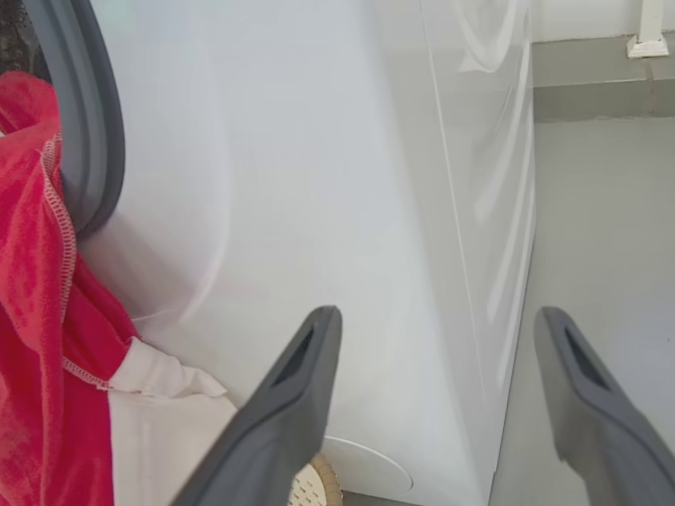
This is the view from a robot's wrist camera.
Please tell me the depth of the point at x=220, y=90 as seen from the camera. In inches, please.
Estimated at 7.7 in.
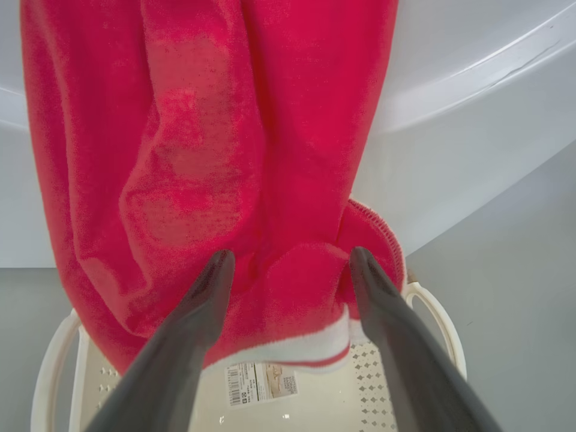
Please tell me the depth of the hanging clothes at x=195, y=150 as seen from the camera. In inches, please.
Estimated at 4.2 in.
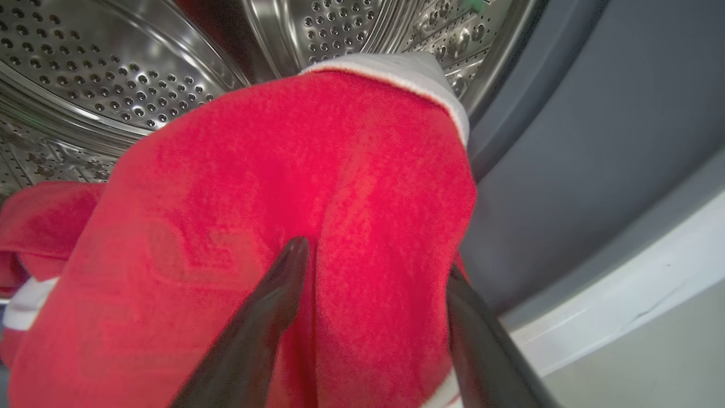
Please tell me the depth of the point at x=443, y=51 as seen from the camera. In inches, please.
Estimated at 11.2 in.
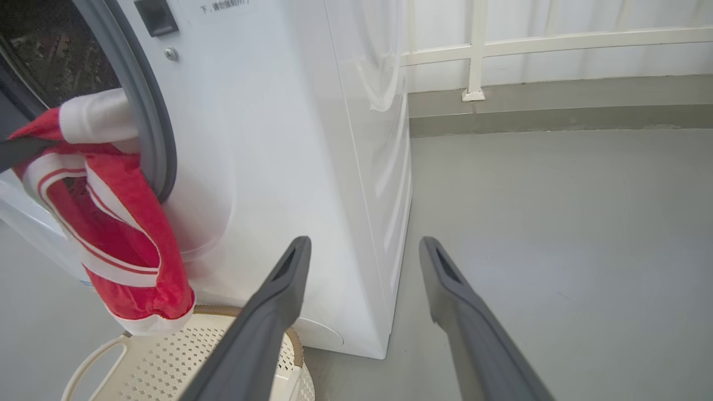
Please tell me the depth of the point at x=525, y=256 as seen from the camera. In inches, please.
Estimated at 20.4 in.
